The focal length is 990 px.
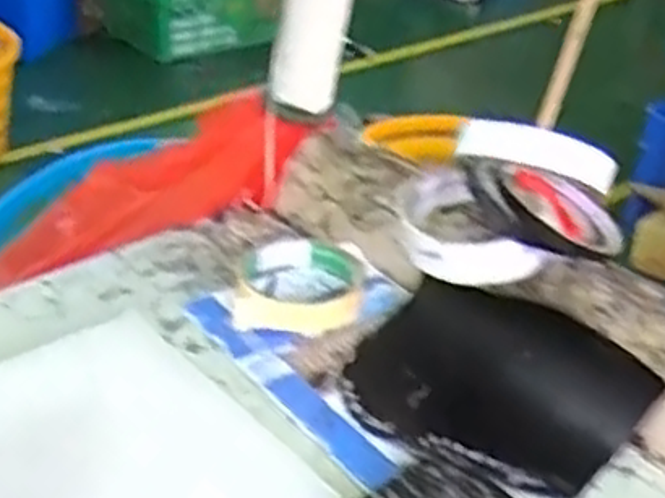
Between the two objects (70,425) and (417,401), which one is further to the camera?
(417,401)

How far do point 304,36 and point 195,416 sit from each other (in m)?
0.283

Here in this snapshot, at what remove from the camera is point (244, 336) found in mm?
631

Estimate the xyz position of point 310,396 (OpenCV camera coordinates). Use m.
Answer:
(-0.013, 0.088, 0.586)

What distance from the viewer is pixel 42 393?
0.534m

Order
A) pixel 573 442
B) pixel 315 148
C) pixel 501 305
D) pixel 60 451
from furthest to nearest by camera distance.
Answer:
pixel 315 148
pixel 501 305
pixel 573 442
pixel 60 451

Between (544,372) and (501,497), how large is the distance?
4.74 inches

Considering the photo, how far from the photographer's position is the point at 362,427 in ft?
1.846

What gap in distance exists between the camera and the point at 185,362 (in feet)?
1.937

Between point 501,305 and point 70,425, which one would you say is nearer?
point 70,425

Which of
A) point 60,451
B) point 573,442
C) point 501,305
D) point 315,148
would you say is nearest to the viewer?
point 60,451

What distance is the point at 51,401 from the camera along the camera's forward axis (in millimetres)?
531

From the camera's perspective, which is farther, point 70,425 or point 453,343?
point 453,343

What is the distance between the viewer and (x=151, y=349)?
58.6 cm

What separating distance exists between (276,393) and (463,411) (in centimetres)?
11.1

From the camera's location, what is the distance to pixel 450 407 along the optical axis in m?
0.578

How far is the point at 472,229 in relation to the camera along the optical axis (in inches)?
25.26

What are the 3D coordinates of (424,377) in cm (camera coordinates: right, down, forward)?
(5.5, 7.7, 59.4)

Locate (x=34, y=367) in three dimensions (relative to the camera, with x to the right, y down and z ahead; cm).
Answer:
(-16.8, 6.7, 54.9)

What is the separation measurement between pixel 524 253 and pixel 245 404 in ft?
0.604

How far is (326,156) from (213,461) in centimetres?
27.0

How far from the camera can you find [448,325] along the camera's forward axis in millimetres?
623

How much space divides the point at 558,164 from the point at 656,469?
187mm
